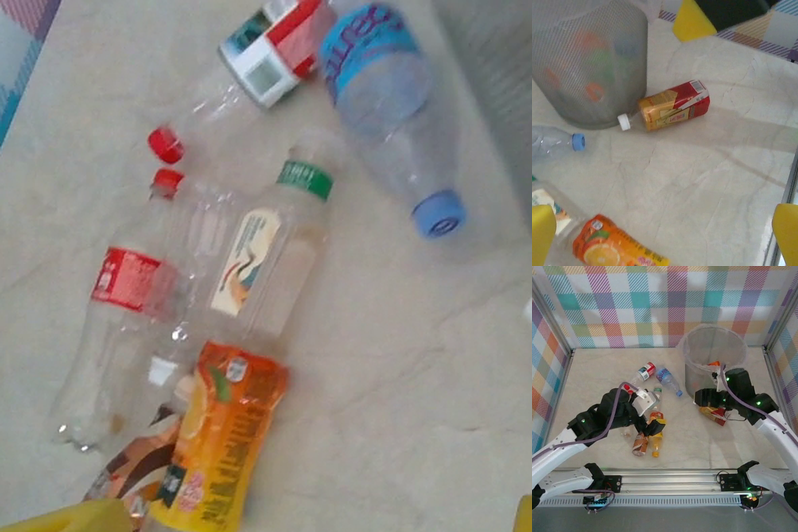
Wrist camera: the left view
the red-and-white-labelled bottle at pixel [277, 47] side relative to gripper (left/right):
left
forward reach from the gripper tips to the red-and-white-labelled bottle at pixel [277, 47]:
39.9 cm
